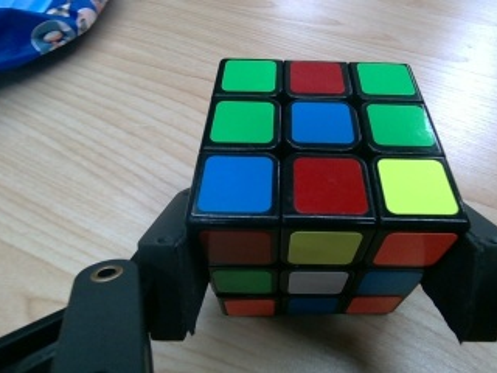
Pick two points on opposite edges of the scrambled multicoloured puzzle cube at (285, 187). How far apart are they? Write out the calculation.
True size: about 5.0 cm
Edges: (193, 187), (455, 187)
Apparent size = 455 - 193 = 262 px
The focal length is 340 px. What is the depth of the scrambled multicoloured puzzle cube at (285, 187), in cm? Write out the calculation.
Depth = focal length * true size / apparent size = 340 * 5.0 / 262 = 6.5 cm
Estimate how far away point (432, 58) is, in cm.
20.6
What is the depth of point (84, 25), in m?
0.194
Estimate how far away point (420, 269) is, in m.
0.072
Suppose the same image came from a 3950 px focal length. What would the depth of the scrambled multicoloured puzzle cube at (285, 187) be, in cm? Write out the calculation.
Depth = focal length * true size / apparent size = 3950 * 5.0 / 262 = 75.4 cm
